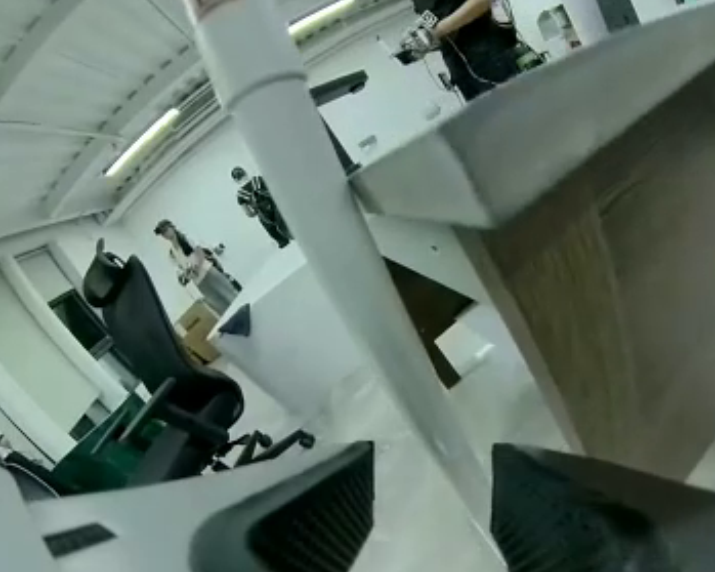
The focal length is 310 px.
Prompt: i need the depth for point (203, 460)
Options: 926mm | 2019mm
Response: 926mm

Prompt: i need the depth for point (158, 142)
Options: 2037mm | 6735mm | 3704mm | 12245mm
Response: 3704mm

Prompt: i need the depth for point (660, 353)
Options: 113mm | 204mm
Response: 113mm

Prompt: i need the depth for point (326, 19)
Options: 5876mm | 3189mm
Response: 3189mm

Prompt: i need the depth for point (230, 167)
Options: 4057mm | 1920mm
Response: 4057mm

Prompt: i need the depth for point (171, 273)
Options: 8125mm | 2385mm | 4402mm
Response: 4402mm

